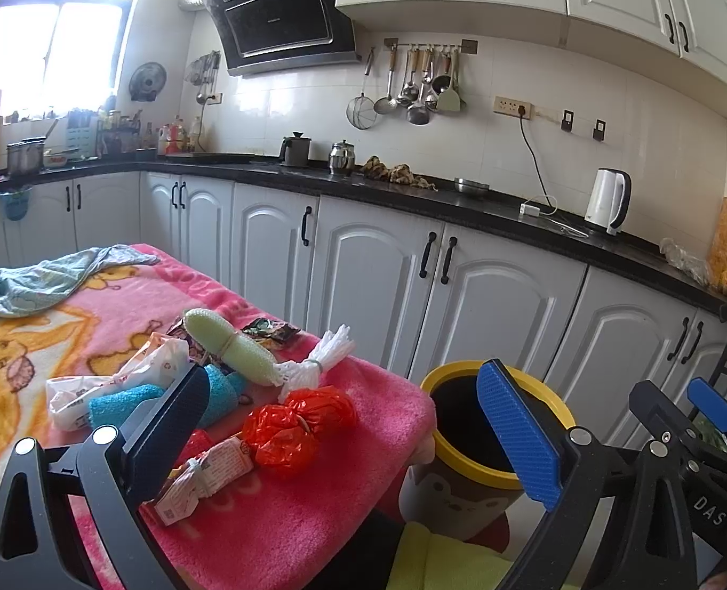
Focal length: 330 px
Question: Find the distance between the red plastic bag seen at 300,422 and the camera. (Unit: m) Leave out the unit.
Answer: 0.262

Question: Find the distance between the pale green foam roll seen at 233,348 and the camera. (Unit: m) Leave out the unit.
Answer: 0.327

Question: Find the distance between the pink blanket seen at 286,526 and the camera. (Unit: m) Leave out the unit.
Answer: 0.208

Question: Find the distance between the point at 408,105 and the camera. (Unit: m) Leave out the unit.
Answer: 1.276

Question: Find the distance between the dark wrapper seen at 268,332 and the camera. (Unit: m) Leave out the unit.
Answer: 0.439

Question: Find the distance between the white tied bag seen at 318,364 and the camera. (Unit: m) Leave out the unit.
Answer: 0.381

